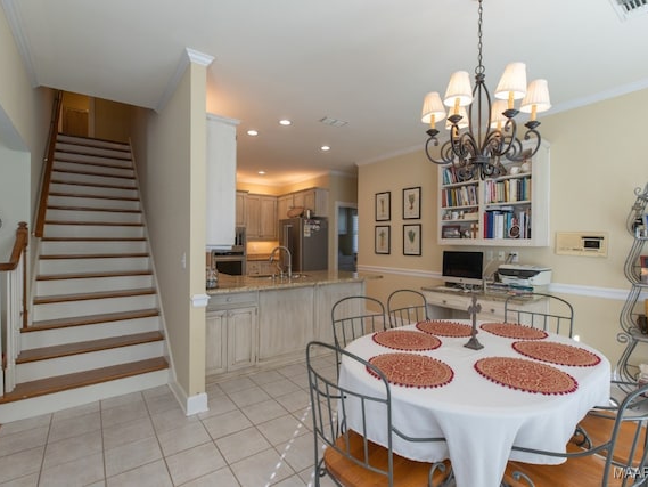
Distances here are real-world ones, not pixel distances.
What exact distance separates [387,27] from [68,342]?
3.67m

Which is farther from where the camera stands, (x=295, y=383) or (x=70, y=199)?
(x=70, y=199)

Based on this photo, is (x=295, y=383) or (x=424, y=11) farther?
(x=295, y=383)

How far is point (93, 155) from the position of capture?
5.21 metres

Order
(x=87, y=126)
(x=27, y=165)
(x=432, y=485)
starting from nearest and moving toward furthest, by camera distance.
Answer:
(x=432, y=485)
(x=27, y=165)
(x=87, y=126)

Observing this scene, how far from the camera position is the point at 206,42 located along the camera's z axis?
2.36 metres

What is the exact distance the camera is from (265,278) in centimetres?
380

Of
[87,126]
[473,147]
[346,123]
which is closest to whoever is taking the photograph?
[473,147]

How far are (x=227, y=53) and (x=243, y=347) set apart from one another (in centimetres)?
254

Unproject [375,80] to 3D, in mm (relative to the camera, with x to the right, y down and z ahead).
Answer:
(442, -1408, 2873)

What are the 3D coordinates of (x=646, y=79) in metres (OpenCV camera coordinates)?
(2.73, -1.39, 2.83)

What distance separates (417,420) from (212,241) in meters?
2.24

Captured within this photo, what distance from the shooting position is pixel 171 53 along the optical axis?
2492mm

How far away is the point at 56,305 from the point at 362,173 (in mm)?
4496

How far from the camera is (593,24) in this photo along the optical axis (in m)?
2.15

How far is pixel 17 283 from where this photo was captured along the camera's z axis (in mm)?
2688

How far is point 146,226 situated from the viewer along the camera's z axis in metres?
4.34

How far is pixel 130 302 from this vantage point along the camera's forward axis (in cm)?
348

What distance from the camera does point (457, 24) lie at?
214cm

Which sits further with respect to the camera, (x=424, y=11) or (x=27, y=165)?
(x=27, y=165)

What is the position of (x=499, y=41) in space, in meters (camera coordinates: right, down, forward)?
(1.22, -1.40, 2.32)

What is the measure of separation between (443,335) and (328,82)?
2279 mm

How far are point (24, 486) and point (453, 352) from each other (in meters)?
2.40
